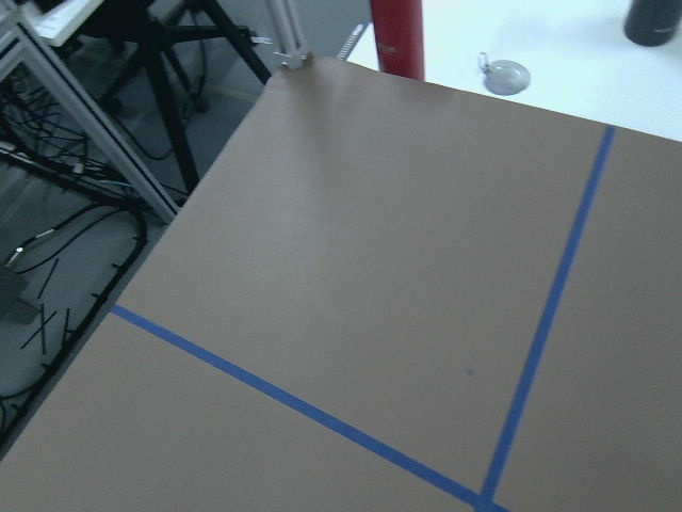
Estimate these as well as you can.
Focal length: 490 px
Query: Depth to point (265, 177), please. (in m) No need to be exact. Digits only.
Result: 0.55
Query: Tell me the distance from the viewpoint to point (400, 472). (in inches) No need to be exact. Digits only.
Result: 16
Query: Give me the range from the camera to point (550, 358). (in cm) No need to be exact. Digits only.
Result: 42
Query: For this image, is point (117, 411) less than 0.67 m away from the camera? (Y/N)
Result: Y
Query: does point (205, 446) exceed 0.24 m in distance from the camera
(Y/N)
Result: Y
